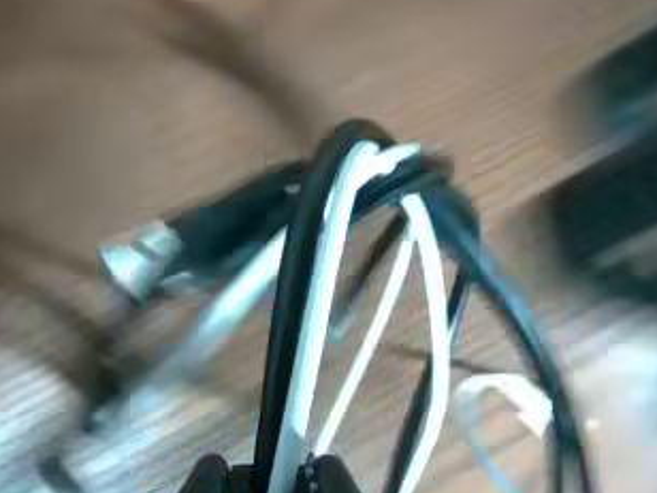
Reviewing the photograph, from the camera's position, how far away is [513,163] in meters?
0.246

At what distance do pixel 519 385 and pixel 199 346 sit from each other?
0.121m

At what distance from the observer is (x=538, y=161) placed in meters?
0.253

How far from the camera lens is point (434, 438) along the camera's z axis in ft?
0.747

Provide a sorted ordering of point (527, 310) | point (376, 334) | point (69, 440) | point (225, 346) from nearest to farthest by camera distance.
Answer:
1. point (69, 440)
2. point (225, 346)
3. point (376, 334)
4. point (527, 310)

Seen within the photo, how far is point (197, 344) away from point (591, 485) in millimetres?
170

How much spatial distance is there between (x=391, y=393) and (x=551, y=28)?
5.65 inches

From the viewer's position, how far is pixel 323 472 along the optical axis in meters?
0.087

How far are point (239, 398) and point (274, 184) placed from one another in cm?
6.1

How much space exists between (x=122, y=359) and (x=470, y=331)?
117 mm

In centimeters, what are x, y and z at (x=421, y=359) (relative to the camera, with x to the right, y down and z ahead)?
(2.9, 3.6, 22.5)

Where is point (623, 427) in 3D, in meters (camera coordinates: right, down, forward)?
(0.114, 0.071, 0.278)

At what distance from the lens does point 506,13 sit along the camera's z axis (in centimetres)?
24.5

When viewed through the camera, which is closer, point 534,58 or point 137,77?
point 137,77

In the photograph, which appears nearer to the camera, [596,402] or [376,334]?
[376,334]

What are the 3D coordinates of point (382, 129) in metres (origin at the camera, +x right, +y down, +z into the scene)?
(0.016, -0.036, 0.217)

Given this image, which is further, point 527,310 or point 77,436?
point 527,310

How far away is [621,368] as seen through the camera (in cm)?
27.7

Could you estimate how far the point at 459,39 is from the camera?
0.234 metres

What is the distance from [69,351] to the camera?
167 millimetres

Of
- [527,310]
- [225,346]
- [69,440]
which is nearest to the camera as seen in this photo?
[69,440]

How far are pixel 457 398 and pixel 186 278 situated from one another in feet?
0.338

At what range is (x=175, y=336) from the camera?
0.596ft
